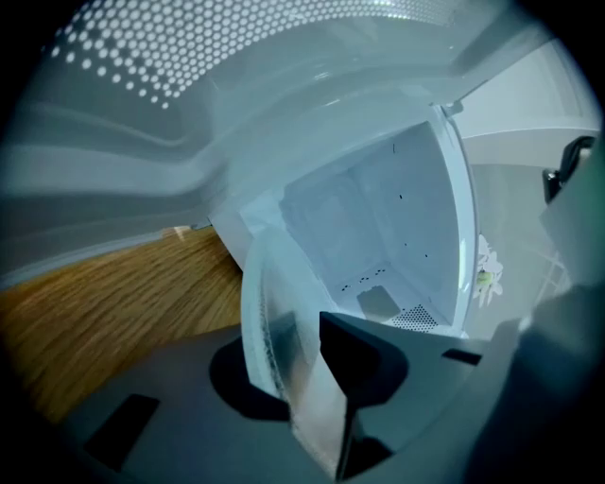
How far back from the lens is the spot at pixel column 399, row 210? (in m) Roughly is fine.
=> Close to 0.22 m.
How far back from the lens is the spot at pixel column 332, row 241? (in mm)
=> I'd estimate 357 mm.
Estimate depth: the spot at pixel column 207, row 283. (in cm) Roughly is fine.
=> It's 10 cm away.
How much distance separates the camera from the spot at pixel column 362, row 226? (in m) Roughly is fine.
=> I'd estimate 0.34 m.
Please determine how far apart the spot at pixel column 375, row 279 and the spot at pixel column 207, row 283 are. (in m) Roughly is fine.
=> About 0.36 m apart.
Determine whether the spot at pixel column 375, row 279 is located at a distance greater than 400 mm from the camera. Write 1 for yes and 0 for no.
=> 0
